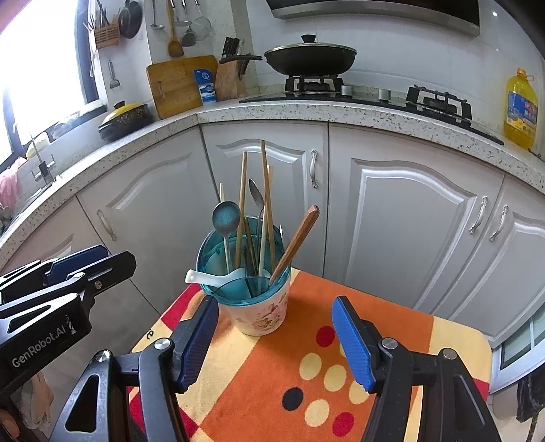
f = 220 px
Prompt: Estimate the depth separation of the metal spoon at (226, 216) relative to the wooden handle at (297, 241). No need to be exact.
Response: 63 mm

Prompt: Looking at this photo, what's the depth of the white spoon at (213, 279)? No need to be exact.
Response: 248 mm

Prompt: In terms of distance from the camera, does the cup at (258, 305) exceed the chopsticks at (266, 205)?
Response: nope

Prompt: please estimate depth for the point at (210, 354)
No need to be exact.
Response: 278 mm

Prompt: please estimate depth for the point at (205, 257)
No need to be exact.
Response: 282 mm

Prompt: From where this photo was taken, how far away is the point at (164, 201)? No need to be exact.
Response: 654 mm

